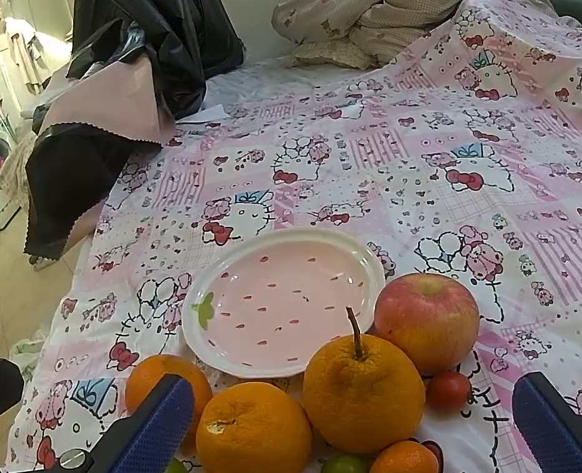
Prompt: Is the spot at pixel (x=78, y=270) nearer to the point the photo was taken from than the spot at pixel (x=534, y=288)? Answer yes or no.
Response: No.

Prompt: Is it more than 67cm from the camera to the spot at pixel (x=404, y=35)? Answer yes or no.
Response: Yes.

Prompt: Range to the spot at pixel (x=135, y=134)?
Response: Looks like 64.1cm.

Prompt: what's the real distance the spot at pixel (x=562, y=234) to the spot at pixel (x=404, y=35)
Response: Looks like 77.2cm.

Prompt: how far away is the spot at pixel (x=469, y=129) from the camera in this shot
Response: 58.0cm from the camera.

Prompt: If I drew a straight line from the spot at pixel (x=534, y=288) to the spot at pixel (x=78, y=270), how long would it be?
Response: Roughly 60.2cm in a straight line.

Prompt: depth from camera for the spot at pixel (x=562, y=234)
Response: About 34.0cm from the camera.

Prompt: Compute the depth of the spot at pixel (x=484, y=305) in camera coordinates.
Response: The spot at pixel (x=484, y=305) sits about 31.5cm away.

